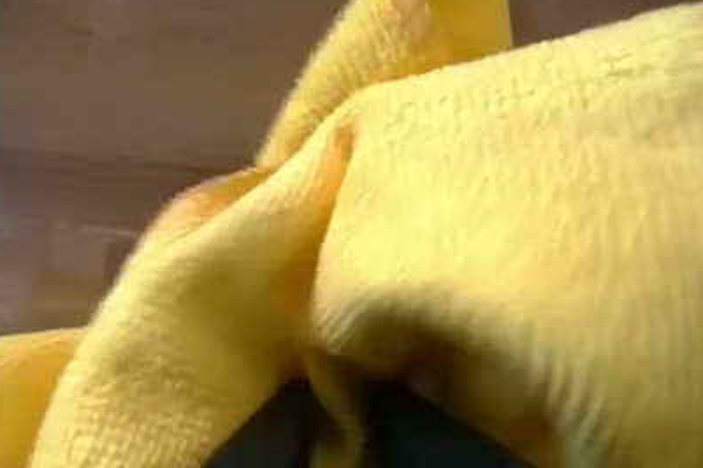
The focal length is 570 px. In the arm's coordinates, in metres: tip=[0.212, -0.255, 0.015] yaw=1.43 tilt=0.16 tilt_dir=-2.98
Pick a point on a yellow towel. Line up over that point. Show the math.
Yellow towel: pixel (336, 370)
Where the gripper would land: (350, 404)
Offset right in the image: about -0.002 m
Offset up in the image: about 0.010 m
Image right, in the arm's axes = (cos(yaw), sin(yaw)) = (cos(1.43), sin(1.43)) = (0.140, 0.990)
Image up, in the arm's axes = (-sin(yaw), cos(yaw)) = (-0.990, 0.140)
Move = offset right * image right + offset up * image up = -0.002 * (0.140, 0.990) + 0.010 * (-0.990, 0.140) = (-0.010, -0.001) m
Goal = tip + move = (0.212, -0.255) + (-0.010, -0.001) = (0.202, -0.256) m
Distance to move = sqrt((-0.010)^2 + (-0.001)^2) = 0.010 m
Lined up before the move (within 0.02 m)? 0.010 < 0.02, so yes
